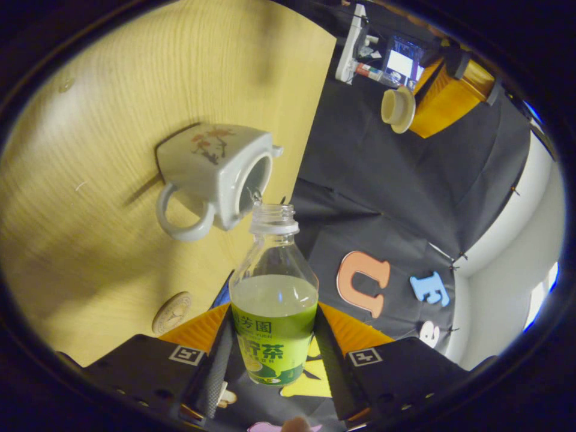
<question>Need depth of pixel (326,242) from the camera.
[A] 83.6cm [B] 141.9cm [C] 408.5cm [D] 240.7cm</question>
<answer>[A]</answer>
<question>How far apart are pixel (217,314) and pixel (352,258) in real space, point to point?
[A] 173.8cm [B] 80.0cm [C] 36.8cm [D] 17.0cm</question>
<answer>[B]</answer>
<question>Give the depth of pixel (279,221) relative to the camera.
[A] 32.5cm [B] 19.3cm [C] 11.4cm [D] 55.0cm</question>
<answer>[C]</answer>
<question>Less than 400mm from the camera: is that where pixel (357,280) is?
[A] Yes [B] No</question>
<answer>[B]</answer>
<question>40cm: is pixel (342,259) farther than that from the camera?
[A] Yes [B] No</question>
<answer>[A]</answer>
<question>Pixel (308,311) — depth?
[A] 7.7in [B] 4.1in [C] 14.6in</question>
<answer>[B]</answer>
